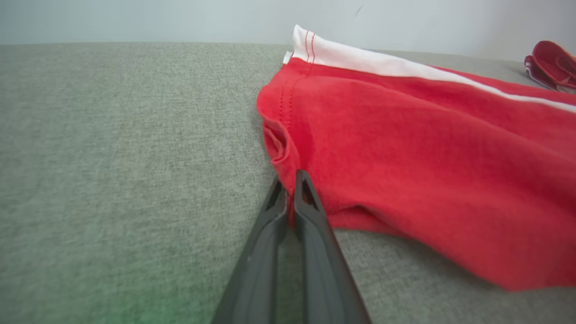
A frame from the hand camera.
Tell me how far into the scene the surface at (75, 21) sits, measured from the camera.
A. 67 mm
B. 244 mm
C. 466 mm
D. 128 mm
B
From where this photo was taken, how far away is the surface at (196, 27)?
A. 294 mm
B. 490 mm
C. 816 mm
A
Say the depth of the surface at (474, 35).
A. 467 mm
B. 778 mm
A
